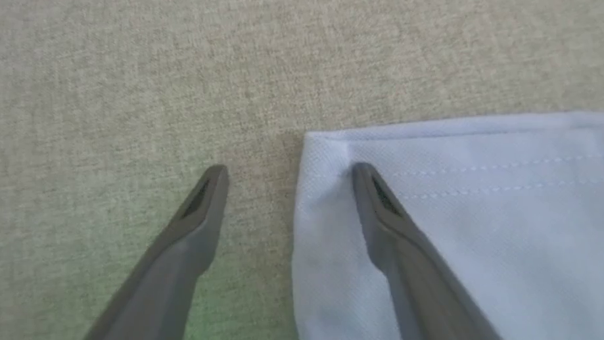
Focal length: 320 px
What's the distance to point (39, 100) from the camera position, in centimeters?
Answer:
10.4 cm
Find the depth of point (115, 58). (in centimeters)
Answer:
10.7 cm
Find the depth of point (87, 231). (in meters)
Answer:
0.102 m
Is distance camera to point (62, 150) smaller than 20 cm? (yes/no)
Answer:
yes
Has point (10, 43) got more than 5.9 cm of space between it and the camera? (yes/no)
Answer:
yes
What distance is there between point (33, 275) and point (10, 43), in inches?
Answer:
3.3 in
